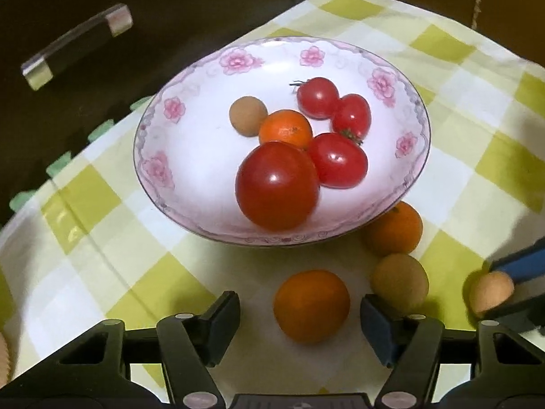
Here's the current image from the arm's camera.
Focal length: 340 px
In this photo, of the white floral plate and the orange at [311, 305], the more distant one is the white floral plate.
As far as I can tell, the metal handle is 0.179m from the camera.
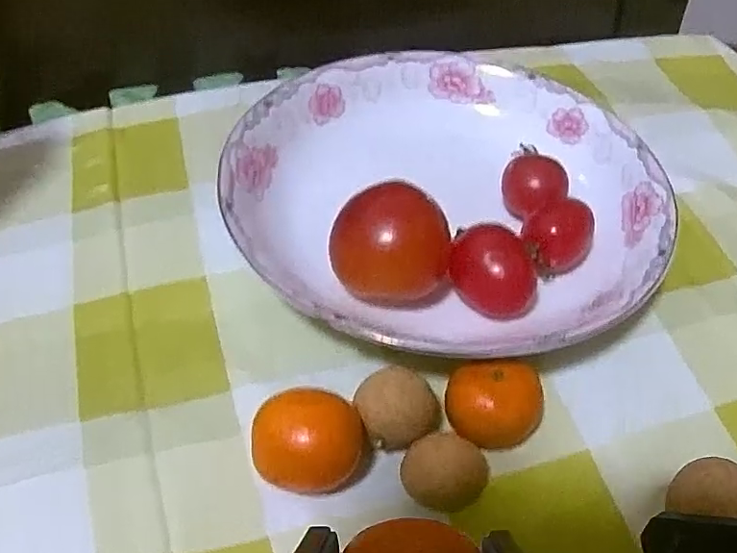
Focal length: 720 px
In this photo, of the white bowl and the red tomato at [389, 241], the more distant one is the white bowl.
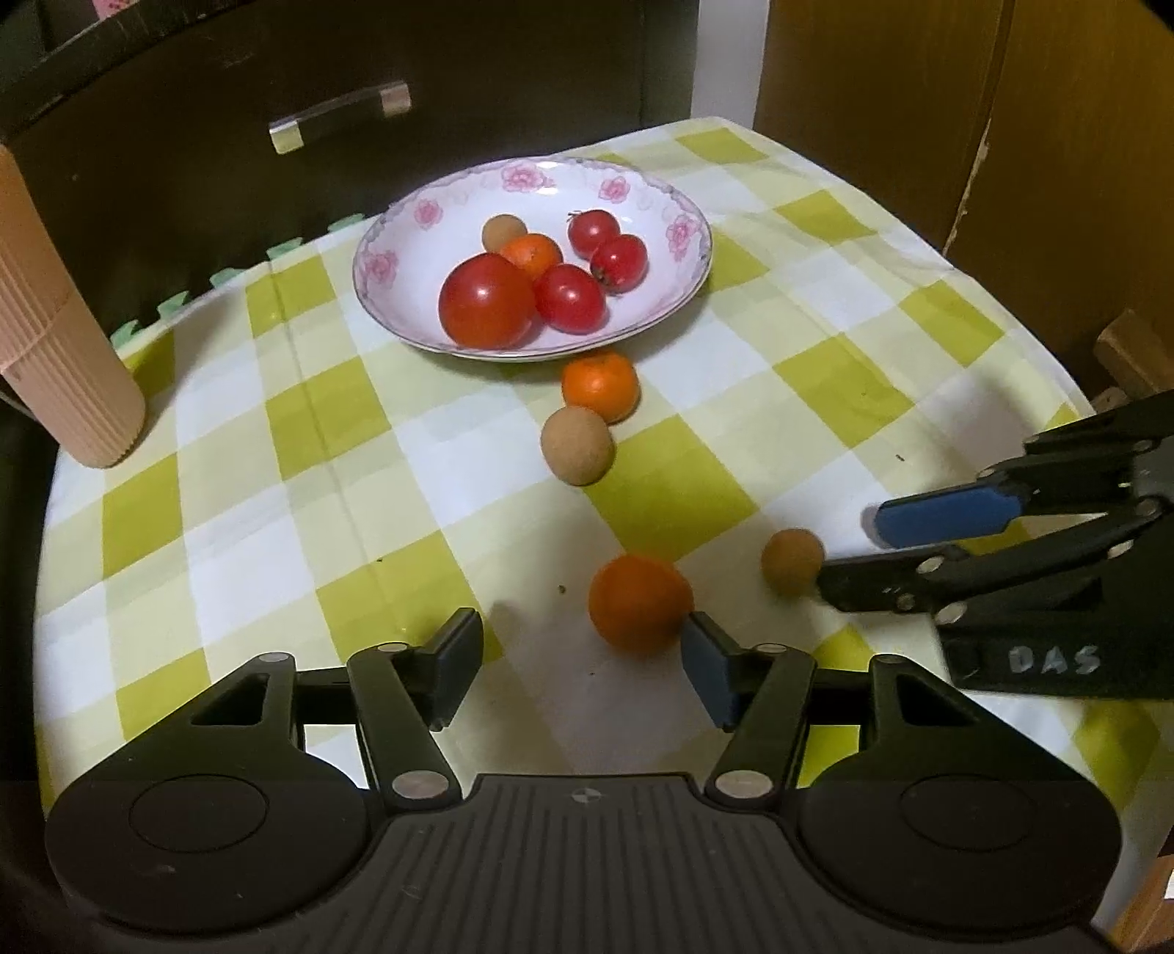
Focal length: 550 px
In this photo, of the metal handle at [385, 100] and the orange at [601, 382], the more distant one is the metal handle.
